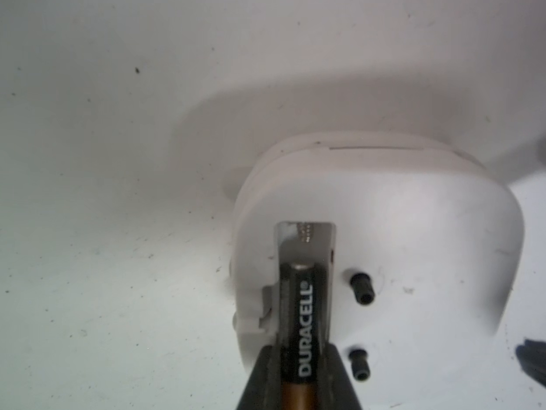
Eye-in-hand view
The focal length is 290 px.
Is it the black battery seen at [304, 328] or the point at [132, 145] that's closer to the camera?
The black battery seen at [304, 328]
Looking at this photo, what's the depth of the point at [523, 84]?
3.7 in
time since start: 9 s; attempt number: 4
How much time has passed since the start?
9 seconds have passed since the start.
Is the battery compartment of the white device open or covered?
The battery compartment is open, with no cover over it.
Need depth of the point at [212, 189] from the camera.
4.6 in
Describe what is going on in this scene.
A gripper is holding a Duracell battery at the battery slot of a rounded white device. The device has two small black pegs beside the slot and rests on a pale surface marked with small dark specks.
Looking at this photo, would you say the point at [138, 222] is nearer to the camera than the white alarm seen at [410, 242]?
No
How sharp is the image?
The image is a bit soft and grainy, though the large lettering can still be read.
